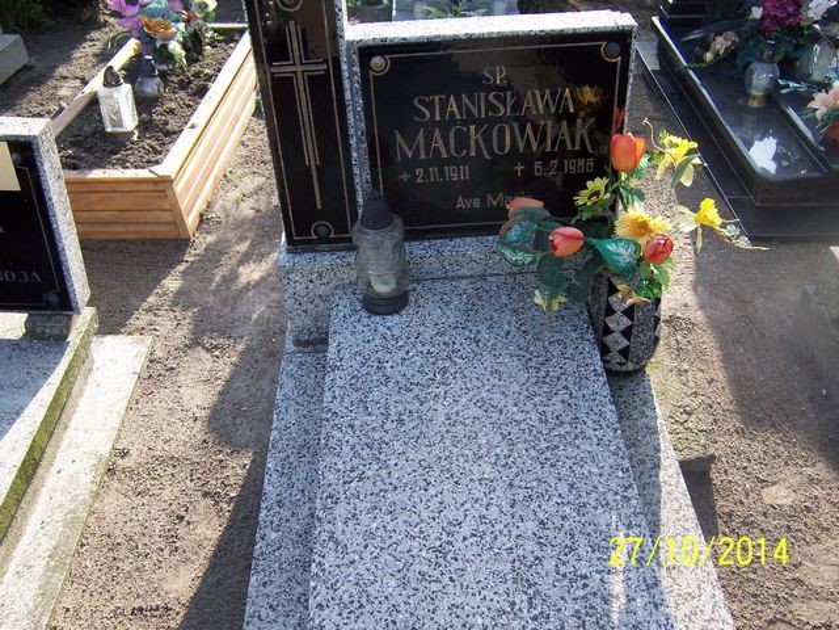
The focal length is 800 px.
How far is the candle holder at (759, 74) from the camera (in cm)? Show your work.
Edge pixels: (762, 44), (762, 107)
Actual span ~ 20.4 cm
Span in the image = 107 - 44 = 63 px
Depth = focal length * actual span / span in the image = 800 * 20.4 / 63 = 259.0 cm
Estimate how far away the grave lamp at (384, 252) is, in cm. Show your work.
Edge pixels: (375, 191), (385, 314)
Actual span ~ 27.7 cm
Span in the image = sqrt((385 - 375)**2 + (314 - 191)**2) = 123 px
Depth = focal length * actual span / span in the image = 800 * 27.7 / 123 = 180.2 cm
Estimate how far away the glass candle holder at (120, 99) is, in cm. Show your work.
Edge pixels: (109, 65), (122, 133)
Actual span ~ 24.2 cm
Span in the image = sqrt((122 - 109)**2 + (133 - 65)**2) = 69 px
Depth = focal length * actual span / span in the image = 800 * 24.2 / 69 = 280.6 cm
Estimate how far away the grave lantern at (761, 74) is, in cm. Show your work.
Edge pixels: (762, 44), (762, 108)
Actual span ~ 20.4 cm
Span in the image = 108 - 44 = 64 px
Depth = focal length * actual span / span in the image = 800 * 20.4 / 64 = 255.0 cm
